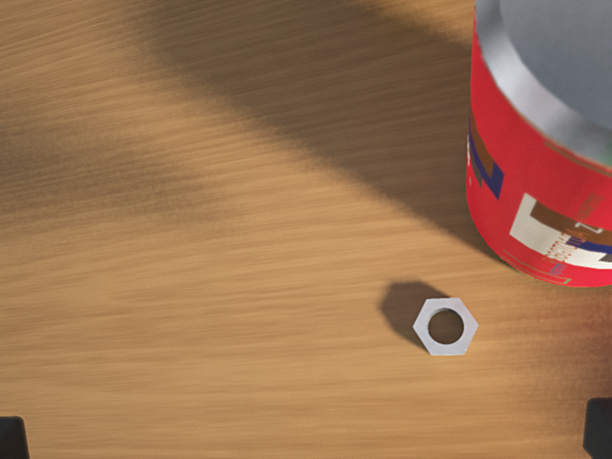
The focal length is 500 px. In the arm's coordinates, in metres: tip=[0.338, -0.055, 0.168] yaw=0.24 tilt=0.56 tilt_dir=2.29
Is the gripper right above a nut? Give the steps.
Nut: pixel (452, 308)
Going straight down, the gripper lands at: (383, 400)
Offset right in the image ≈ 0.027 m
Offset up in the image ≈ 0.030 m
Image right, in the arm's axes = (cos(yaw), sin(yaw)) = (cos(0.24), sin(0.24)) = (0.971, 0.238)
Image up, in the arm's axes = (-sin(yaw), cos(yaw)) = (-0.238, 0.971)
Move = offset right × image right + offset up × image up = 0.027 × (0.971, 0.238) + 0.030 × (-0.238, 0.971) = (0.019, 0.036) m
New position = tip + move = (0.338, -0.055) + (0.019, 0.036) = (0.357, -0.019) m
Distance to move = √(0.019² + 0.036²) = 0.041 m
Lined up (within 0.02 m)? 0.041 ≥ 0.02, so no
